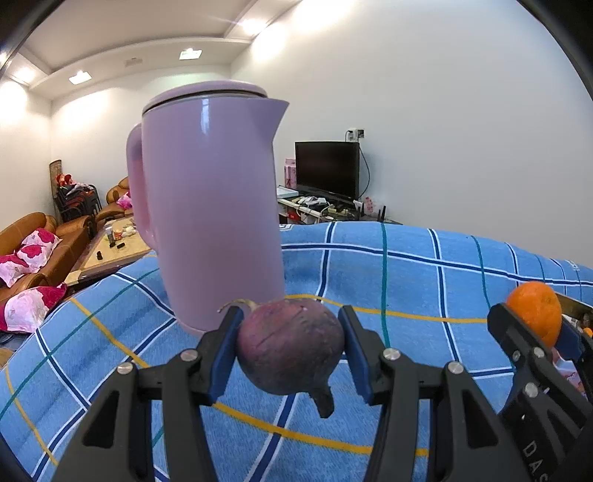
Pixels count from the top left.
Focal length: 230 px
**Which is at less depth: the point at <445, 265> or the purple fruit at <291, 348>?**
the purple fruit at <291, 348>

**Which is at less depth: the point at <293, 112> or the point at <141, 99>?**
the point at <293, 112>

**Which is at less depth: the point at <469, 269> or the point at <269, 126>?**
the point at <269, 126>

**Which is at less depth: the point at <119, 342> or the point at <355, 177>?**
the point at <119, 342>

